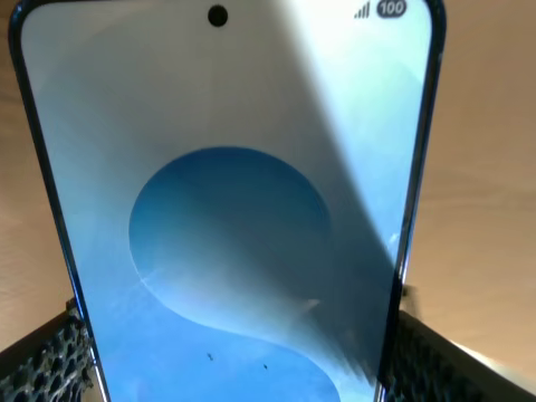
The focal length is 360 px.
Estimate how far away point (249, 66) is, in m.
0.065
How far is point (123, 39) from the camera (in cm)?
6.4
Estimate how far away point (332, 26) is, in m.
0.061
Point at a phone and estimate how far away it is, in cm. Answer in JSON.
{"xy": [228, 113], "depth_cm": 6.9}
